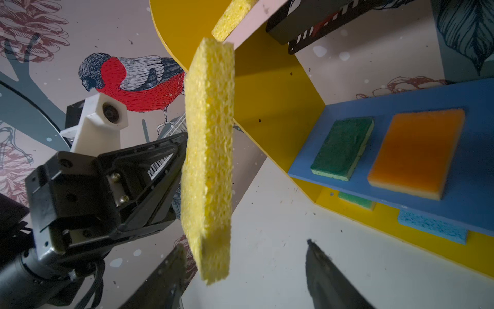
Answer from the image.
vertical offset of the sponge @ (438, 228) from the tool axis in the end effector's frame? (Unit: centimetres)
You'd move 13.0 cm down.
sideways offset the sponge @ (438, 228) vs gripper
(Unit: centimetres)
About 29.8 cm to the right.
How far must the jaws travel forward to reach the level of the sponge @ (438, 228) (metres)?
Something like 0.124 m.
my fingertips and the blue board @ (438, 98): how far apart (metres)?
0.359 m in a straight line.
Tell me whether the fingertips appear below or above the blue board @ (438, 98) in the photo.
In the photo, the fingertips are below the blue board @ (438, 98).
